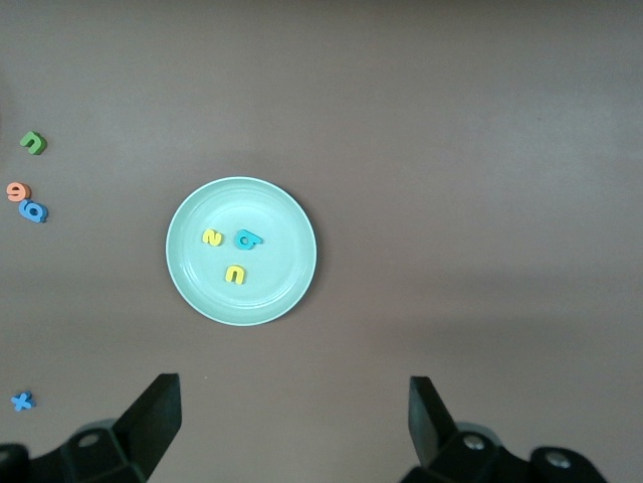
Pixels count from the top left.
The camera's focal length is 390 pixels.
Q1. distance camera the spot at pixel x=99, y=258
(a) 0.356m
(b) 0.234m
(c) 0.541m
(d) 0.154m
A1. c

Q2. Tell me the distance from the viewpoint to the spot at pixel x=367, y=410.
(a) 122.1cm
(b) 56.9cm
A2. b

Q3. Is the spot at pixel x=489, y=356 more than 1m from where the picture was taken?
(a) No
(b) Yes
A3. a

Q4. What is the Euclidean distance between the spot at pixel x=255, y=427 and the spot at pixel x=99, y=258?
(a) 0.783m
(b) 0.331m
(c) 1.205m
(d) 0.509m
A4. b

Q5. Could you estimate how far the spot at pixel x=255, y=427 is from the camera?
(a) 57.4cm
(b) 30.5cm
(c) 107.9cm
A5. a

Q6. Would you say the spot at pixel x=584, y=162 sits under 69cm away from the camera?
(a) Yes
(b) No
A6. a

